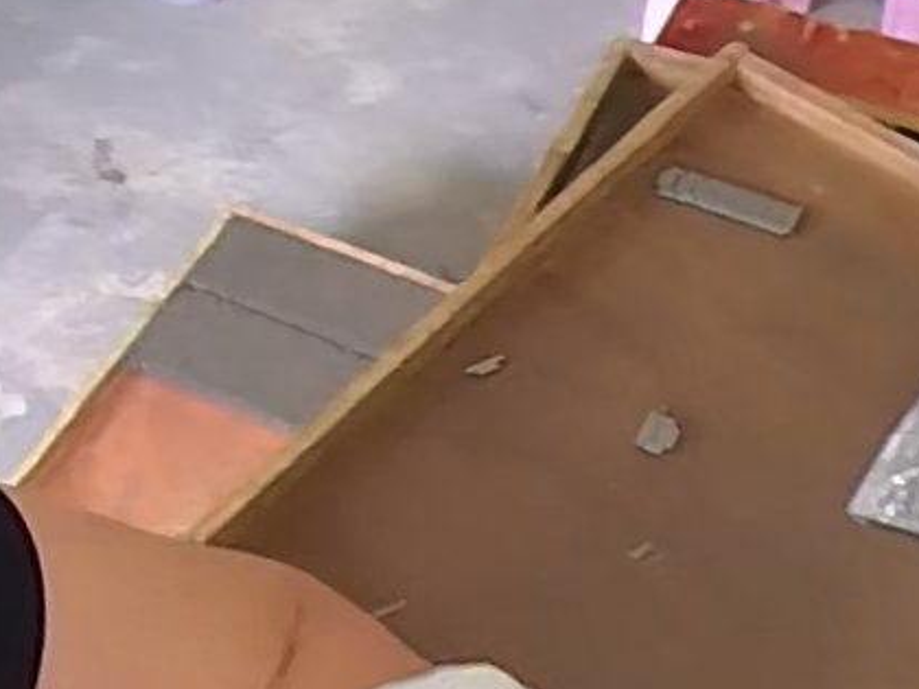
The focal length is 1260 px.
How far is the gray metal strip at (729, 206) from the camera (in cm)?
67.1
